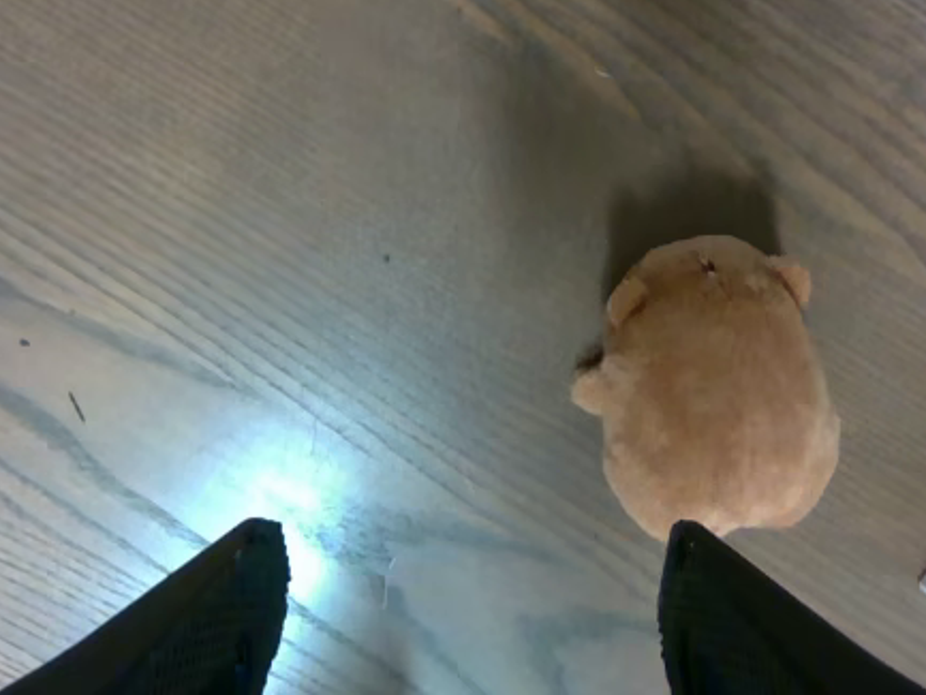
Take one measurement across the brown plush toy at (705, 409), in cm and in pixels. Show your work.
Physical size: about 10.4 cm
Edge pixels: (672, 244), (730, 532)
Apparent size = sqrt((730 - 672)^2 + (532 - 244)^2) = 294 px
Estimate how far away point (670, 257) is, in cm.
25.9
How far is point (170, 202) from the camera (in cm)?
29.1
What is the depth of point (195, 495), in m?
0.30
